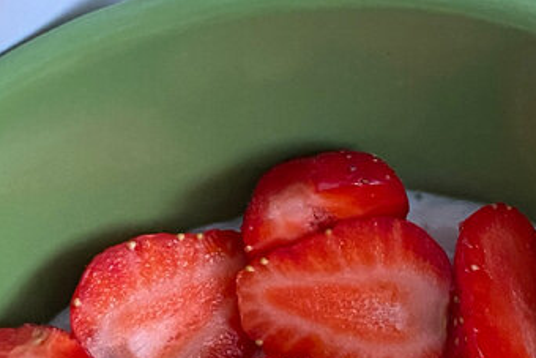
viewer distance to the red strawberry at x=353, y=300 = 0.342 m.
